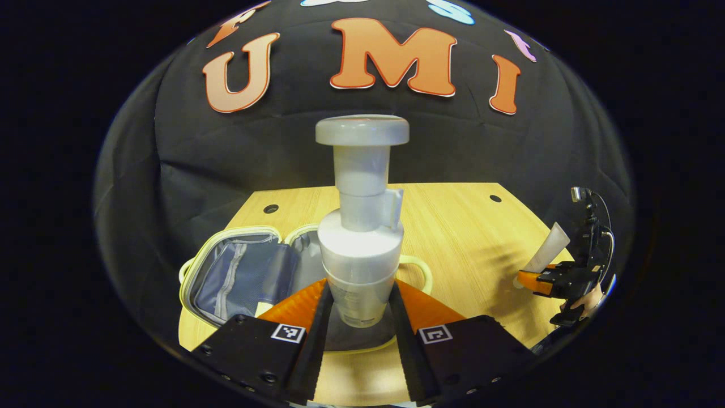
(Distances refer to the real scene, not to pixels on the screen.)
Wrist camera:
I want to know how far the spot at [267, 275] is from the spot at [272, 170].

Roughly 47.0 centimetres.

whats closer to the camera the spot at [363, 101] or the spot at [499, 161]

The spot at [363, 101].

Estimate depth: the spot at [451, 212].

Roughly 54.2 centimetres.

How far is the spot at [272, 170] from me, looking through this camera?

Roughly 60.8 centimetres.

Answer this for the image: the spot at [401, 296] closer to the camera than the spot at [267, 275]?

Yes.

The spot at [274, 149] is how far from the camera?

Roughly 54.0 centimetres.

